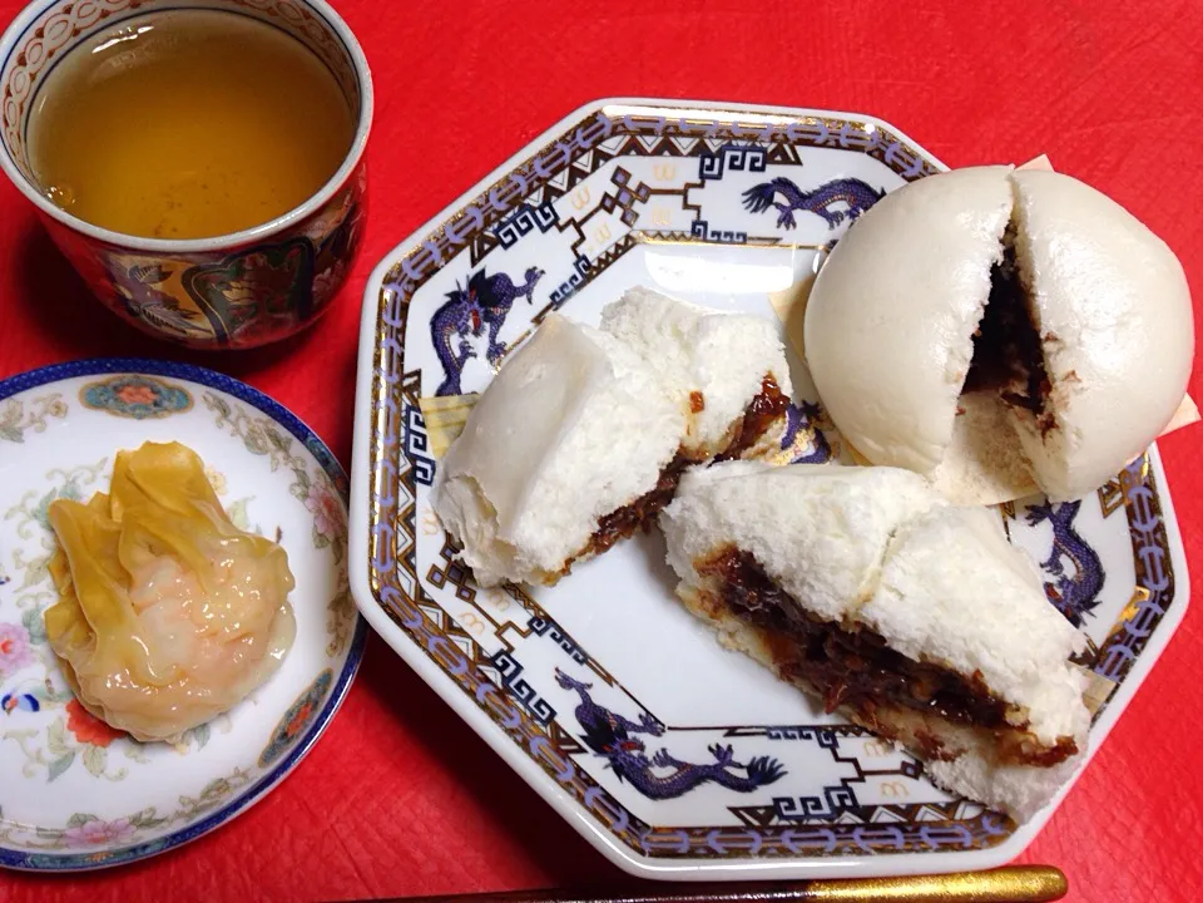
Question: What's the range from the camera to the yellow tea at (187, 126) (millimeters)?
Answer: About 300 millimeters.

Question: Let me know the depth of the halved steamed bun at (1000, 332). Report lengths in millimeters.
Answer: Somewhere near 321 millimeters.

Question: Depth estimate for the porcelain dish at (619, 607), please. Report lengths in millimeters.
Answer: Maybe 311 millimeters.

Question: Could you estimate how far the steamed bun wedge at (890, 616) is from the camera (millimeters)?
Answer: I'd estimate 286 millimeters.

